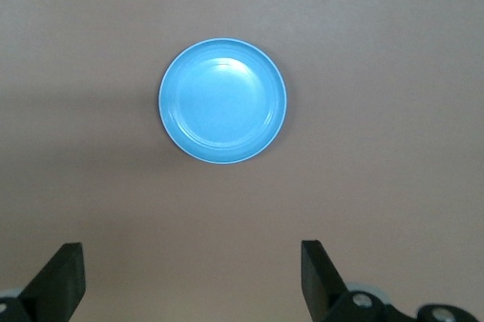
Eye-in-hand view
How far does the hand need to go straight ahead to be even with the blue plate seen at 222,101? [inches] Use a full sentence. In the pointing direction, the distance still to close between the jaws and the blue plate seen at 222,101 is 17.0 in.
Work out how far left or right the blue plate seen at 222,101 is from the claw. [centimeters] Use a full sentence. Taken left-right from the claw, the blue plate seen at 222,101 is located 2.3 cm to the right.
